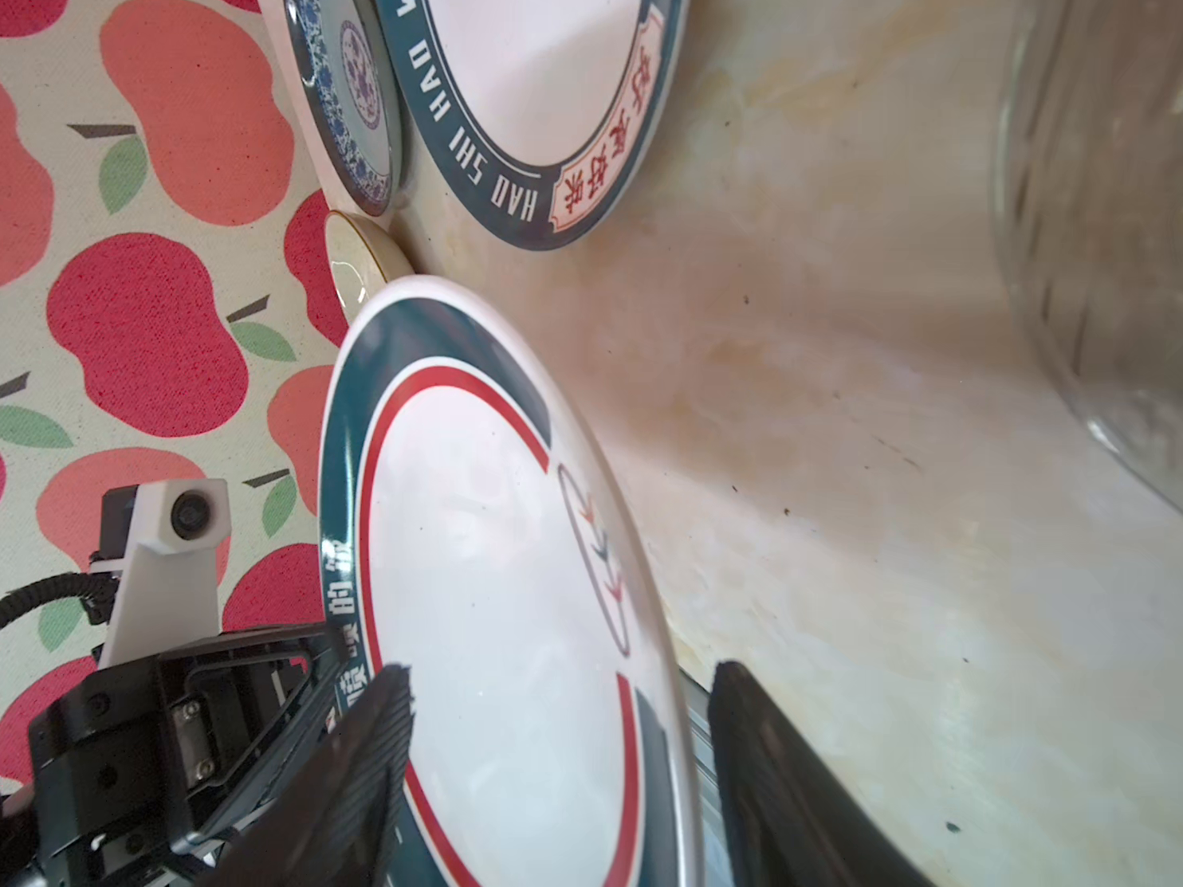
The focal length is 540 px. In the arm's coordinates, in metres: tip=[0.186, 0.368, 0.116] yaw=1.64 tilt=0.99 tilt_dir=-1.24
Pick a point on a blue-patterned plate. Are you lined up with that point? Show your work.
Blue-patterned plate: at (331, 21)
Spot straight below the gripper: (616, 644)
Offset right in the picture ≈ -0.364 m
Offset up in the picture ≈ 0.054 m
Picture right, in the arm's axes = (cos(yaw), sin(yaw)) = (cos(1.64), sin(1.64)) = (-0.069, 0.998)
Picture up, in the arm's axes = (-sin(yaw), cos(yaw)) = (-0.998, -0.069)
Move = offset right × picture right + offset up × picture up = -0.364 × (-0.069, 0.998) + 0.054 × (-0.998, -0.069) = (-0.029, -0.367) m
Target = tip + move = (0.186, 0.368) + (-0.029, -0.367) = (0.157, 0.001) m
Length of the move = √((-0.029)² + (-0.367)²) = 0.368 m
Lined up (within 0.02 m)? 0.368 ≥ 0.02, so no
